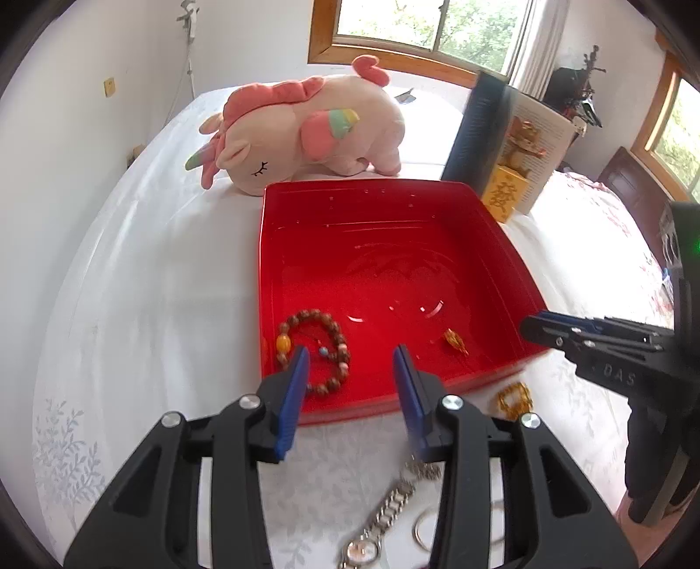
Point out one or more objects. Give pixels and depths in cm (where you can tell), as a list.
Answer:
- ring (422,531)
- small gold pendant (455,342): 24.7 cm
- silver watch (380,521)
- pink plush unicorn (306,131): 27.6 cm
- red tray (393,210): 32.8 cm
- brown beaded bracelet (337,337)

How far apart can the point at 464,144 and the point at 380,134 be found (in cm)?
12.0

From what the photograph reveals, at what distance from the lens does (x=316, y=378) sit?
219 mm

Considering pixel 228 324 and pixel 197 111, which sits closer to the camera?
pixel 228 324

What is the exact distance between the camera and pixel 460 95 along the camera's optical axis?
147.0cm

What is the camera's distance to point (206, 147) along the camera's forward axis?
26.7 cm

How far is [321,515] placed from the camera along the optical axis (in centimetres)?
15.4

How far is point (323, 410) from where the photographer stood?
0.481 ft

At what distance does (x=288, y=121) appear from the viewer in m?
0.272

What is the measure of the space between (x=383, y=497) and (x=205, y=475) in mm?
145

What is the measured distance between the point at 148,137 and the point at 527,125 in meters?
1.732

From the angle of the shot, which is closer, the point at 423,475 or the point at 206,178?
the point at 423,475

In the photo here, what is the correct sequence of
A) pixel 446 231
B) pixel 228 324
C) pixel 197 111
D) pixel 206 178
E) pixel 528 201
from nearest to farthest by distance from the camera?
1. pixel 228 324
2. pixel 206 178
3. pixel 446 231
4. pixel 528 201
5. pixel 197 111

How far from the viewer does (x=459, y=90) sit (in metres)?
1.435

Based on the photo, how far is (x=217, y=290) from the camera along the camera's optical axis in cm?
25.9

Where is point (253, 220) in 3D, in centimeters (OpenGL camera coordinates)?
(-12.6, 8.7, -32.2)

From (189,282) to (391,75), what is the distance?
1.796 m

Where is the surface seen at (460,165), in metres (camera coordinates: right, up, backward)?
(0.145, 0.164, -0.310)
